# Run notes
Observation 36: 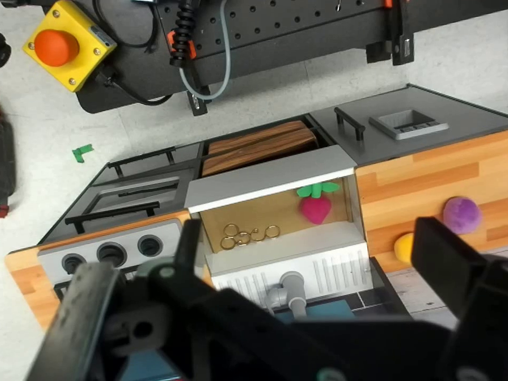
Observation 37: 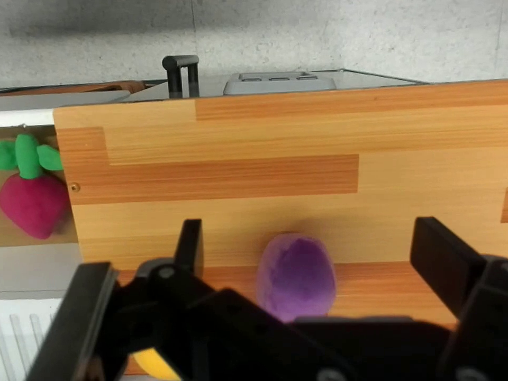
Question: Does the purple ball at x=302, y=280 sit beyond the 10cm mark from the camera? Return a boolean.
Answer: true

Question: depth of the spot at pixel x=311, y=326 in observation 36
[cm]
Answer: 9.7

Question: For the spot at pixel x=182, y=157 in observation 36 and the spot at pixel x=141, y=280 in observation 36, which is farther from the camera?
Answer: spot at pixel x=182, y=157 in observation 36

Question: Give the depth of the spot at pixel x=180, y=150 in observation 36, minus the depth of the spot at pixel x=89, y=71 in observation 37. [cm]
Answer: 44.8

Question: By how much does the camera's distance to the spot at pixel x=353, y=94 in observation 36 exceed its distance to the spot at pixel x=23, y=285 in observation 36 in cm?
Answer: 46.3

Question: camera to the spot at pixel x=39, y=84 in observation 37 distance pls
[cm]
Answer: 83.1

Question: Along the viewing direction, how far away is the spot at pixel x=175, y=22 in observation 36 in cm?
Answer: 61.1

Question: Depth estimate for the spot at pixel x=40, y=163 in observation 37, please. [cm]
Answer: 36.3

